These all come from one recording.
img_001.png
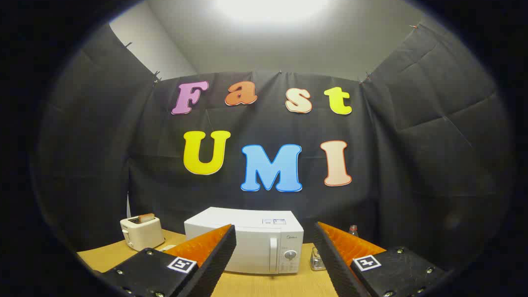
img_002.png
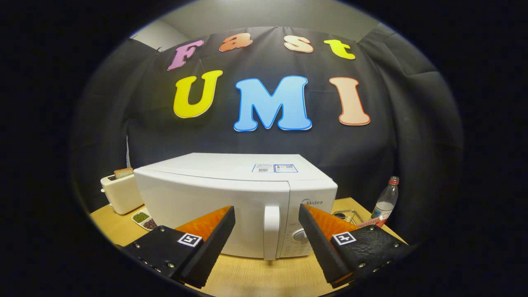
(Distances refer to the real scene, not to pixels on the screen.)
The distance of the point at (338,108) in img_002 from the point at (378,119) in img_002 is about 22 cm.
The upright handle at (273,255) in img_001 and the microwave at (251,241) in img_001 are 9 cm apart.
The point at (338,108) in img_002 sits 50 cm from the camera.
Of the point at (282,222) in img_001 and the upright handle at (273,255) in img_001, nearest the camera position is the upright handle at (273,255) in img_001.
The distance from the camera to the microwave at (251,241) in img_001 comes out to 42 cm.
